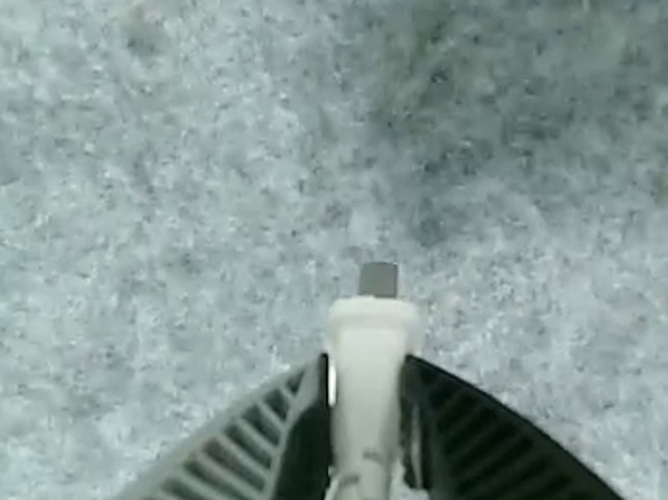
From the lens, the surface at [80, 340] is about 7 in away.
The estimated distance from the surface at [657, 481] to the surface at [167, 273] is 4 in.
The segment joining the surface at [111, 151] and the surface at [66, 263] has a length of 1 in.
The surface at [111, 151] is at a depth of 7 in.
